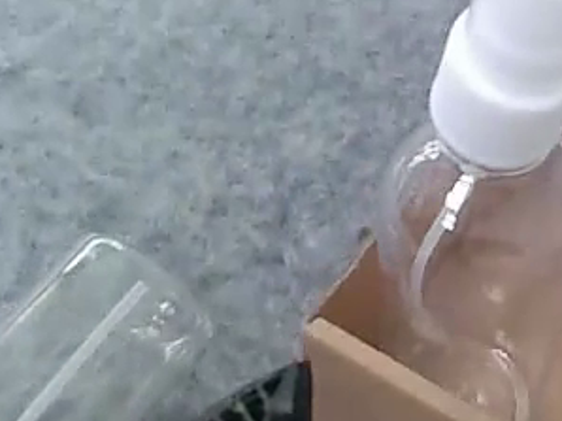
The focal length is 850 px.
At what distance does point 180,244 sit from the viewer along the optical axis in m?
0.265

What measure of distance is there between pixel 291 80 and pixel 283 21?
0.034m

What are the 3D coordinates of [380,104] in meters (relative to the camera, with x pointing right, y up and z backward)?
(0.035, 0.037, -0.299)

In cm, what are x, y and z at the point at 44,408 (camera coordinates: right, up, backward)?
(-6.2, -5.2, -23.5)

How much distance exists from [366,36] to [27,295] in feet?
0.504

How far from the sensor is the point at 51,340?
248 millimetres

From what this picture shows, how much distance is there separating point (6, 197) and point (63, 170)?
1.9cm

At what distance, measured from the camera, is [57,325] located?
251 millimetres

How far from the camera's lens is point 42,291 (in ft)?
0.847

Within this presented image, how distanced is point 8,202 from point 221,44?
97 millimetres

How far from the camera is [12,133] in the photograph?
0.982 feet

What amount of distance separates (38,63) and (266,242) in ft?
0.386

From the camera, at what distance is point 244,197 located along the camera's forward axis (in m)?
0.275

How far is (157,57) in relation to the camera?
321 millimetres

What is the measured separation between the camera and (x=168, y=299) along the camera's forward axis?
0.830ft

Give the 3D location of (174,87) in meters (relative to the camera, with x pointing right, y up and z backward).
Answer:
(-0.037, 0.043, -0.310)

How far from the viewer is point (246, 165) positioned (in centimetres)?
28.4
